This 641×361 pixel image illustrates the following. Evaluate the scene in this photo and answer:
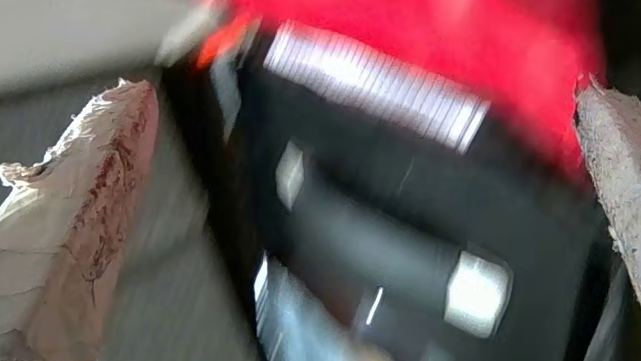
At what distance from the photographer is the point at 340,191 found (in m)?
0.32

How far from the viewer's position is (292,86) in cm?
32.6

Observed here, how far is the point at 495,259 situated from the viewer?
0.823 ft

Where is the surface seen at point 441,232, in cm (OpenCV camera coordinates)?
(5.8, 2.5, 27.0)

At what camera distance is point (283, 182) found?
0.36 meters

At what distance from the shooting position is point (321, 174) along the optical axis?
328mm

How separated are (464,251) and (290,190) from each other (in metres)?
0.13

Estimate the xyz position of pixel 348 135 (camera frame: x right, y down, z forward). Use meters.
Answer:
(0.015, -0.025, 0.300)

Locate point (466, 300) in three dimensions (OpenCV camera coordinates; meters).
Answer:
(0.071, 0.058, 0.273)

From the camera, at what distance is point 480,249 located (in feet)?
0.84

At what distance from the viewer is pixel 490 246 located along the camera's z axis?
25.1 cm

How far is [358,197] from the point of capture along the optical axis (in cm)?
30.8

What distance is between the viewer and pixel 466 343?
28.5 cm

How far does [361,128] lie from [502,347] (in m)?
0.13
